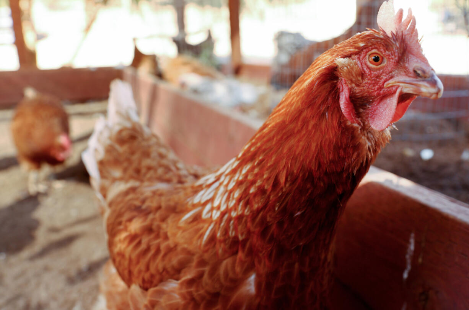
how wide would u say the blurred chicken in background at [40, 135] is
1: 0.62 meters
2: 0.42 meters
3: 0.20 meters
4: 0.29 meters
3
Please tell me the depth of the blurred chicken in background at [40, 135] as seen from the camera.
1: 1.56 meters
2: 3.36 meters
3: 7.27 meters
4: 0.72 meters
1
